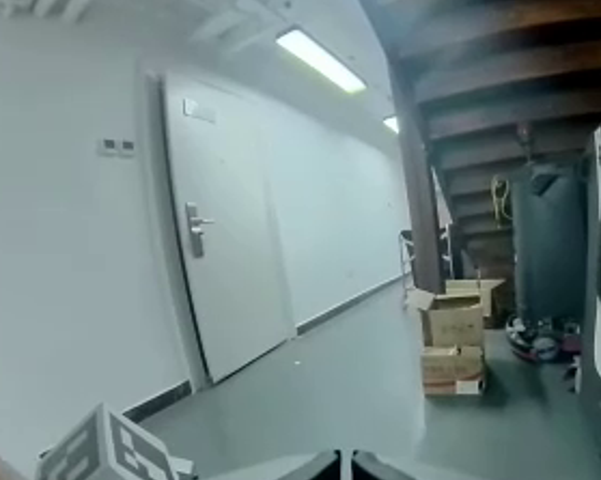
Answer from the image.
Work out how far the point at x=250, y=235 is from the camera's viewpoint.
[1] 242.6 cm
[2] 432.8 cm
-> 1
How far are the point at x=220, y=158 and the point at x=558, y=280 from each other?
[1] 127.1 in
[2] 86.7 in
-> 2
